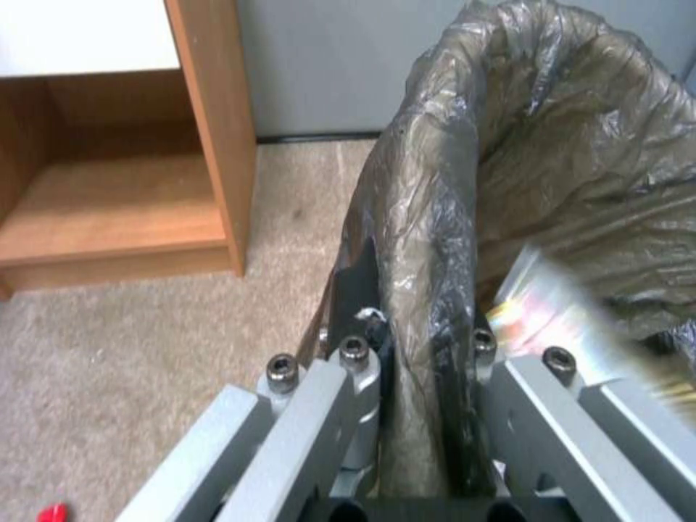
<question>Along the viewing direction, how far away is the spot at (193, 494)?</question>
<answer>around 7 centimeters</answer>
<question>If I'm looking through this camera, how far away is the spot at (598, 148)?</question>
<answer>around 19 centimeters</answer>
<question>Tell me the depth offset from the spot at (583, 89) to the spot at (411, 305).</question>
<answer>around -7 centimeters</answer>
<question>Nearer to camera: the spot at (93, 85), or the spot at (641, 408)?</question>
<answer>the spot at (641, 408)</answer>
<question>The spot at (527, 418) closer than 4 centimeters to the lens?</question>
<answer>no</answer>
